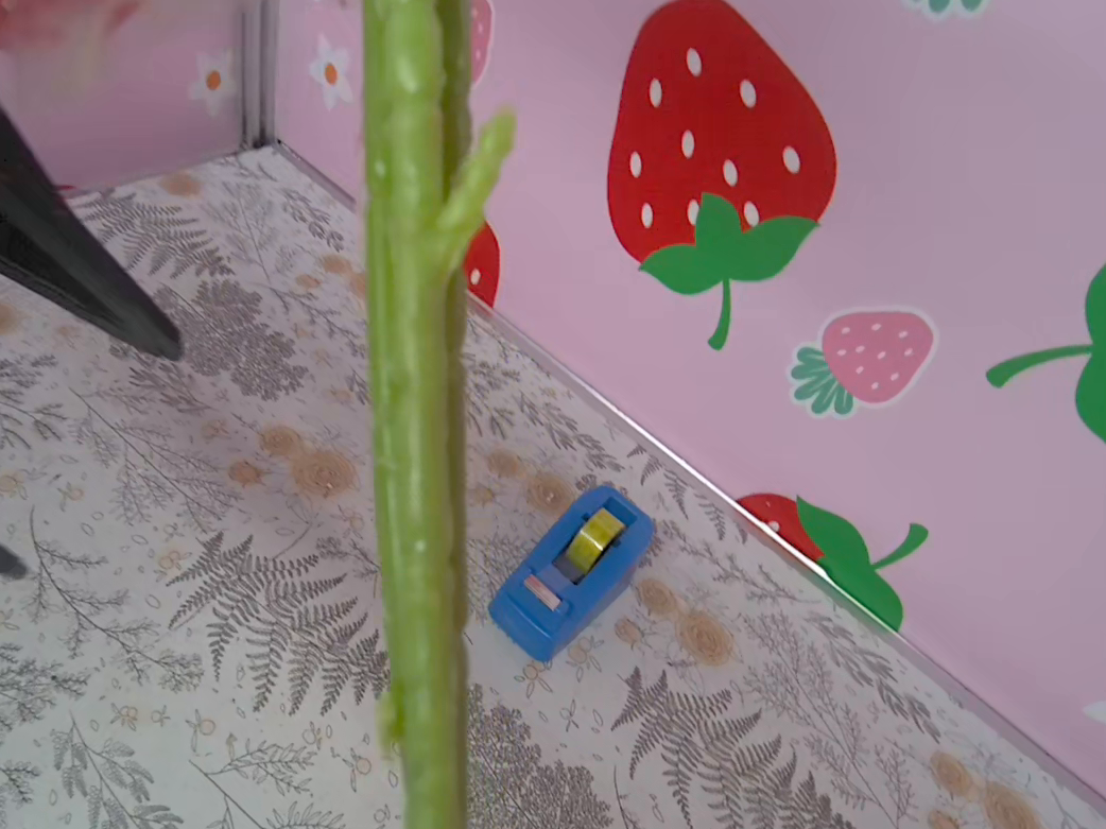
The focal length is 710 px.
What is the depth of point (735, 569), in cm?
54.9
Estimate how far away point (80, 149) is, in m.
0.69
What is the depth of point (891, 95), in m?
0.43
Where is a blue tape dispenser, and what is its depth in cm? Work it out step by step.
Location: (582, 559)
Edges: (539, 543), (609, 603)
Size in pixels = √((609 − 539)² + (603 − 543)²) = 92 px
True size ≈ 5.8 cm
Distance from the camera = focal length × true size ÷ size in pixels = 710 × 5.8 ÷ 92 = 44.8 cm
